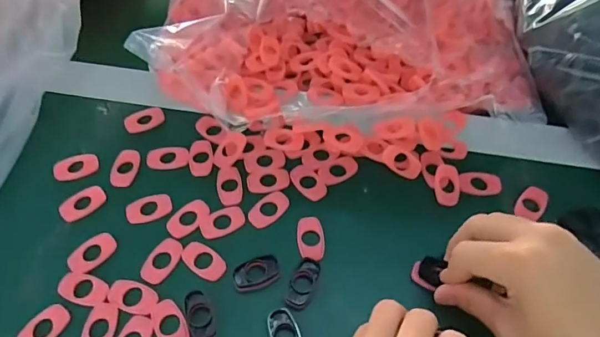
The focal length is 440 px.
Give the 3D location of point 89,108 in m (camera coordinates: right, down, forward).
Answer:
(-0.181, -0.051, 0.378)

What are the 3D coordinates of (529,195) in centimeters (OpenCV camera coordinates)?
(17.5, 2.0, 33.5)

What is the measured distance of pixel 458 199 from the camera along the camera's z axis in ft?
1.096

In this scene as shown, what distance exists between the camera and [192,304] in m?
0.282

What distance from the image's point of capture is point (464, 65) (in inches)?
15.60

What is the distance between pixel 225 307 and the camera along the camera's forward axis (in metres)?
0.284

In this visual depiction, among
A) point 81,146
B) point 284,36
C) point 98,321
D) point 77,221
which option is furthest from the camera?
point 284,36

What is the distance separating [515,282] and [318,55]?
260 mm

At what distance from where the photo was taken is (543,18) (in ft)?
1.208

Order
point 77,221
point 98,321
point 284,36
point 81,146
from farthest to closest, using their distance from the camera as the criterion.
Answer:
point 284,36
point 81,146
point 77,221
point 98,321

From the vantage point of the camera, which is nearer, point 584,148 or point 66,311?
point 66,311

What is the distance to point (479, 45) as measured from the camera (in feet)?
1.322

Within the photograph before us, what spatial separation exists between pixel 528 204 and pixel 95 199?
12.87 inches

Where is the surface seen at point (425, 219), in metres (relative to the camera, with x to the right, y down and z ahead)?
(0.093, 0.038, 0.327)

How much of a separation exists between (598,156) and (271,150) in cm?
26.4

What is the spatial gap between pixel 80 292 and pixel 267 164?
15.7cm

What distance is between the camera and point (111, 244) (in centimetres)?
30.9

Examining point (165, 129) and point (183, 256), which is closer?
point (183, 256)

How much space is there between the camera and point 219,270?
0.983 feet

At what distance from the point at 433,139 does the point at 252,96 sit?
156 millimetres

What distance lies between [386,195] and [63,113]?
277 millimetres

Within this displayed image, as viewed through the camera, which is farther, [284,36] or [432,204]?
[284,36]

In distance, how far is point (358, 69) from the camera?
404 millimetres
